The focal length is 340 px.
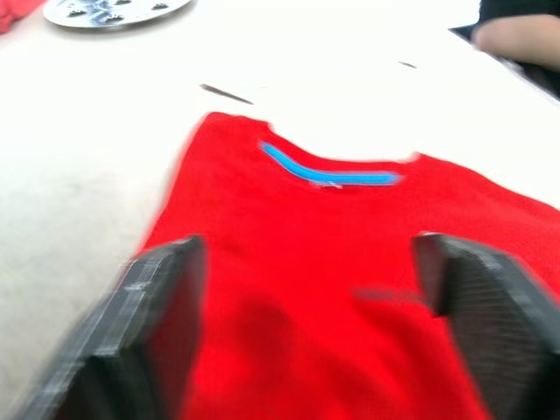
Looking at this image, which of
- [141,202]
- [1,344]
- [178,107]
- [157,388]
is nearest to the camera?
[157,388]

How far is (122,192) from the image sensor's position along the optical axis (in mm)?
225

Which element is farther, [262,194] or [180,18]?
[180,18]

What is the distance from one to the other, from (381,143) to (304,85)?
0.324 feet

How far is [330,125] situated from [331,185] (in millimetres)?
72

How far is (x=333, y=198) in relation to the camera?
19.9cm

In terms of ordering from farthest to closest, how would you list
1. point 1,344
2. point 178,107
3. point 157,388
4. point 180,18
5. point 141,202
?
point 180,18 > point 178,107 > point 141,202 > point 1,344 > point 157,388

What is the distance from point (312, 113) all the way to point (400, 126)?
6.7 centimetres

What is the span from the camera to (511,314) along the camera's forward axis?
6.2 cm

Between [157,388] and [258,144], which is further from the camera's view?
[258,144]

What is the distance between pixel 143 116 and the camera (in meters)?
0.28

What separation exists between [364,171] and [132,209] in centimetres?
14.7

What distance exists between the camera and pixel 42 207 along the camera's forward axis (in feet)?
0.73

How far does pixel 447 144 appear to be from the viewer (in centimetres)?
23.7

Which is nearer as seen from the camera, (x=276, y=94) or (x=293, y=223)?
(x=293, y=223)

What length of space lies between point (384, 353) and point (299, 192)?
0.352ft

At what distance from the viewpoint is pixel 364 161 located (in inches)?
8.86

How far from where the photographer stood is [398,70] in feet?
1.02

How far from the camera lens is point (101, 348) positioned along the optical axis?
0.06 m

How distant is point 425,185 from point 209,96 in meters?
0.19

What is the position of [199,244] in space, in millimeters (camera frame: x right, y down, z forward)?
(-21, 10, 90)

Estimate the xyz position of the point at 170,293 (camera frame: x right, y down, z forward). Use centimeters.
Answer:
(-2.1, 1.7, 6.6)

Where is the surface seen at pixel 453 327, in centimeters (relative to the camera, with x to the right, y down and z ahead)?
(4.2, 2.9, 8.2)
